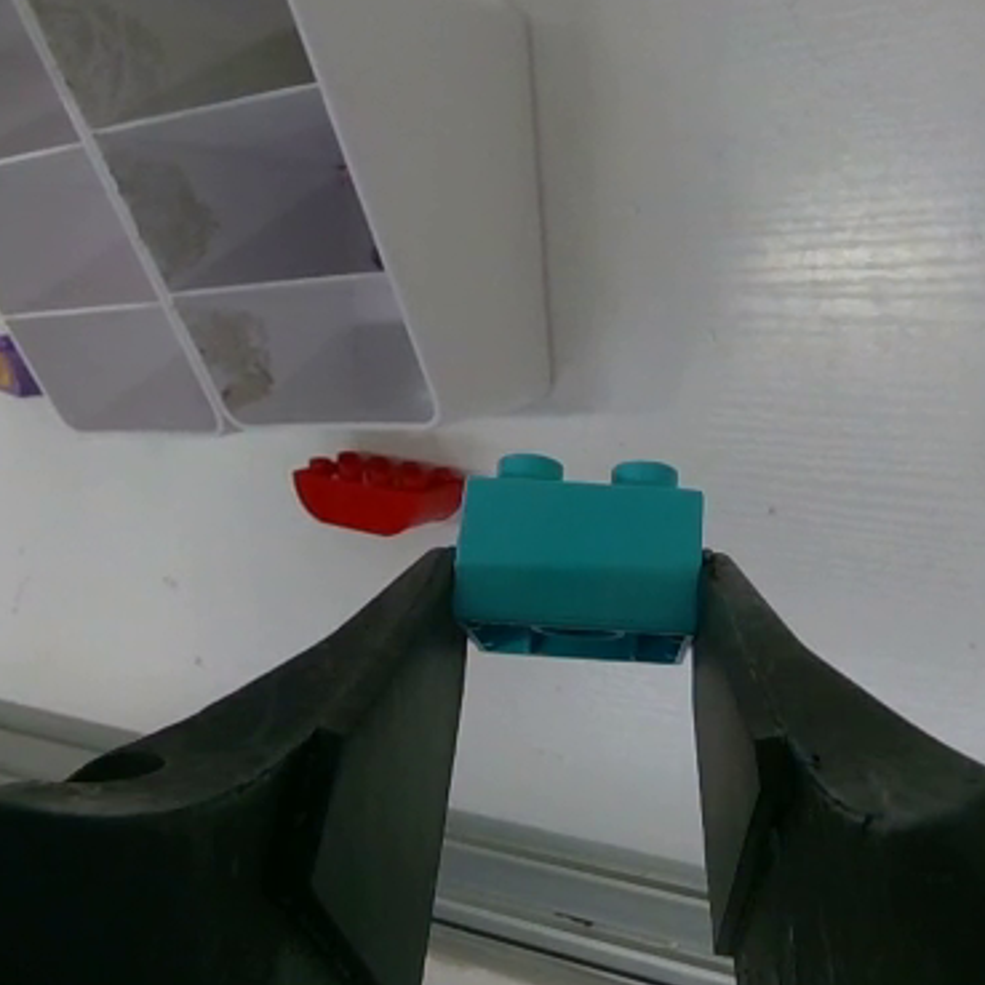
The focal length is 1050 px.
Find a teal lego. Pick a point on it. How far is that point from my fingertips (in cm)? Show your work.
Where the fingertips would meet: at (577, 575), depth ≈ 14.9 cm
Teal lego: at (575, 569), depth ≈ 13.4 cm
Ahead = object depth - fingertip depth = 13.4 - 14.9 = -1.5 cm
Right of the fingertips ≈ 0.0 cm
Down from the fingertips ≈ -0.3 cm
Total distance = √(ahead² + right² + down²) = √((-1.5)² + 0.0² + (-0.3)²) = 1.5 cm
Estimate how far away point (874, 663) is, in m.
0.345
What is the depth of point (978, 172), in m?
0.309
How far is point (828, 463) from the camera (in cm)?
34.3
